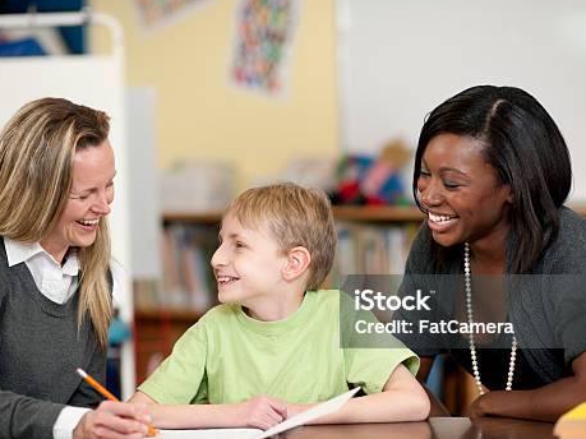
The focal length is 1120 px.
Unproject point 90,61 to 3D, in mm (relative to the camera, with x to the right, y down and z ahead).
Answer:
(-572, -444, 3151)

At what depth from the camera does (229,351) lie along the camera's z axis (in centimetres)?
162

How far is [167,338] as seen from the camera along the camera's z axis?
431cm

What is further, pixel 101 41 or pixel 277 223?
pixel 101 41

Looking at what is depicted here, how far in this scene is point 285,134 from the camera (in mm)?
4291

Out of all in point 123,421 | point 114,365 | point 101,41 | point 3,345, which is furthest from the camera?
point 101,41

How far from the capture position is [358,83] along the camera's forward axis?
163 inches

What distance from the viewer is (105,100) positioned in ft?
10.3

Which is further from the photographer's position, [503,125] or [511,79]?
[511,79]

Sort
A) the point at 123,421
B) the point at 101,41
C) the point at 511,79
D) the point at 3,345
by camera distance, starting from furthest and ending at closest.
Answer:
the point at 101,41 > the point at 511,79 > the point at 3,345 > the point at 123,421

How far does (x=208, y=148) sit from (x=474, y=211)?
288 cm

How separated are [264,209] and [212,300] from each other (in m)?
2.57

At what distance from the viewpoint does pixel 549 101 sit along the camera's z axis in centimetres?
363

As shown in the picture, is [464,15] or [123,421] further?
[464,15]

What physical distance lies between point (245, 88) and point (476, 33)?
0.95 m

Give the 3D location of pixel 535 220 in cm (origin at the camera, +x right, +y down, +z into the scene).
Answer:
(35, 0, 161)

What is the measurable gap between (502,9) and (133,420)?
286 cm

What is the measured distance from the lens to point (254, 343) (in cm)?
163

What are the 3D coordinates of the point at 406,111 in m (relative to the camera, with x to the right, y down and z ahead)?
(0.41, -0.39, 4.03)

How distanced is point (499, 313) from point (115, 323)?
1.55 meters

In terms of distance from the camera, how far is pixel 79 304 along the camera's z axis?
1692 millimetres

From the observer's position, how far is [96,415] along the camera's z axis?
4.43 feet

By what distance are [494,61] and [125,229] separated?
1.48m
